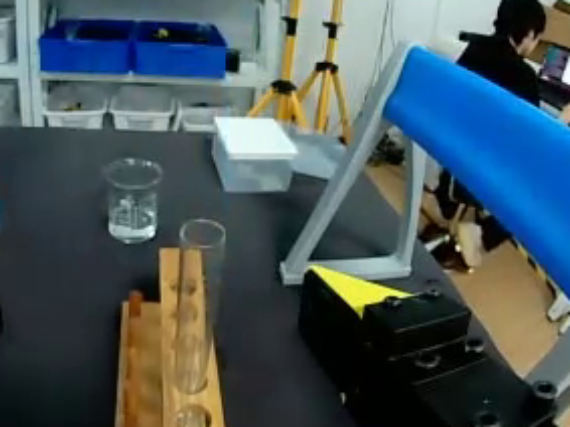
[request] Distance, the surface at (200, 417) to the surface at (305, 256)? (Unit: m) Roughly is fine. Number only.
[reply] 0.25
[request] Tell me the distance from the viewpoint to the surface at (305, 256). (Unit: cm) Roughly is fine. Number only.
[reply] 47
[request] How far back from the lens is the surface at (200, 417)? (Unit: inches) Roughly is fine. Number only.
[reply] 9
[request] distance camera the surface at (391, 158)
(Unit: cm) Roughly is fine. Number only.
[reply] 271
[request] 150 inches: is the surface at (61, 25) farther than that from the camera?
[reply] no
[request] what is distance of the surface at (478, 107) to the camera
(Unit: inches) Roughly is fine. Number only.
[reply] 11
